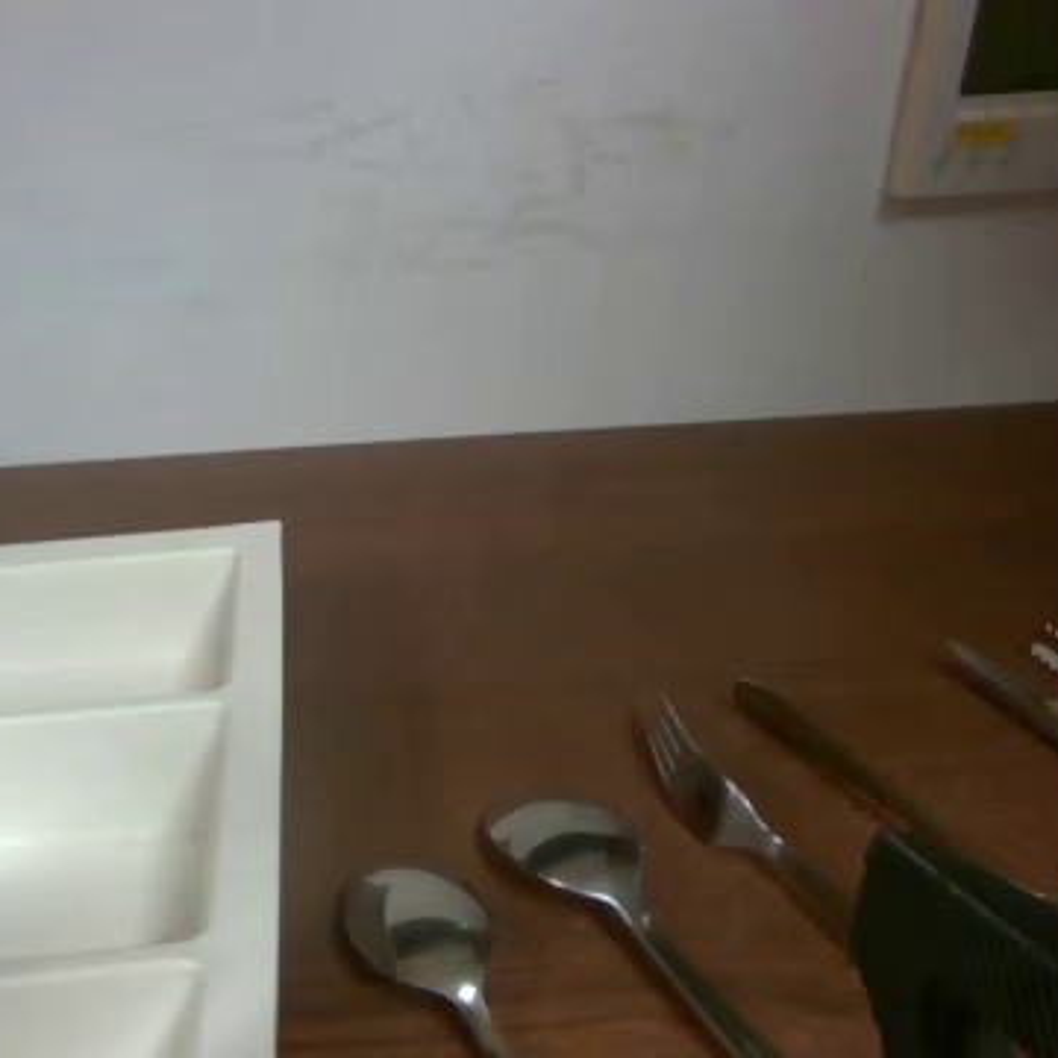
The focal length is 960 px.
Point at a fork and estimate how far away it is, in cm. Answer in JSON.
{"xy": [706, 797], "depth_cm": 33.0}
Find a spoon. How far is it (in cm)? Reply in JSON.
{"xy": [412, 915], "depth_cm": 29.7}
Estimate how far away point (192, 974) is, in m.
0.230
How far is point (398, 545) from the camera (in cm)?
50.8
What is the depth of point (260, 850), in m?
0.258
